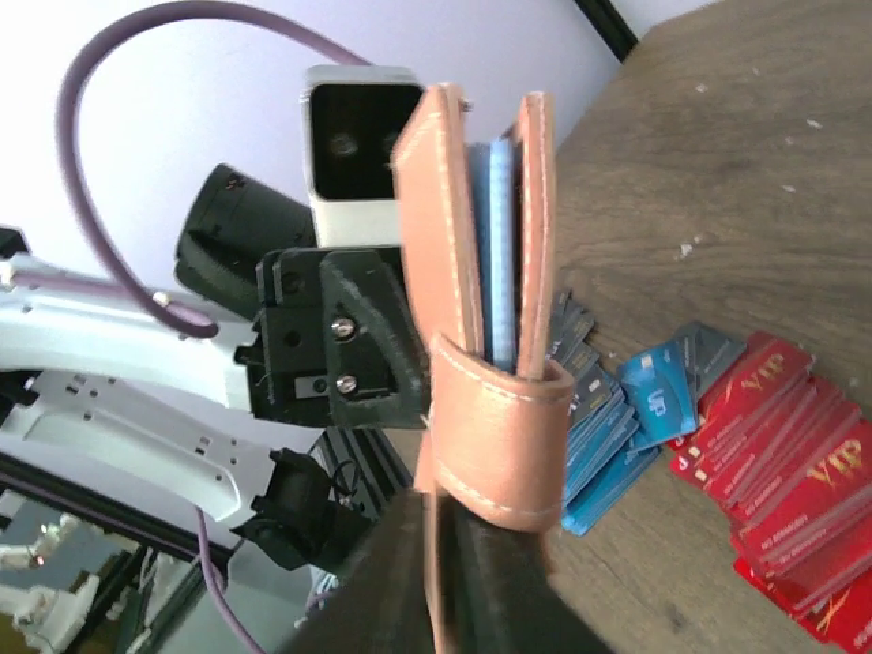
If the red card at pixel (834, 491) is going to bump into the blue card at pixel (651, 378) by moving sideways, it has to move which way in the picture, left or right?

left

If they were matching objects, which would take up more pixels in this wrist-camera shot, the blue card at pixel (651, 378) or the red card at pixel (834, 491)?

the red card

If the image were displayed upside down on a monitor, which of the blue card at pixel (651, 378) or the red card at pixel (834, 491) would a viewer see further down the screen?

the blue card

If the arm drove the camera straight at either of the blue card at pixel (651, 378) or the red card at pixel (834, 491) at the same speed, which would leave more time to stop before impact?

the blue card

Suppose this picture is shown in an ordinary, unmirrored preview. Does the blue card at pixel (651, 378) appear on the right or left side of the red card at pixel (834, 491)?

left

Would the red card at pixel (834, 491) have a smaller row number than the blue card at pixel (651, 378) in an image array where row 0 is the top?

no

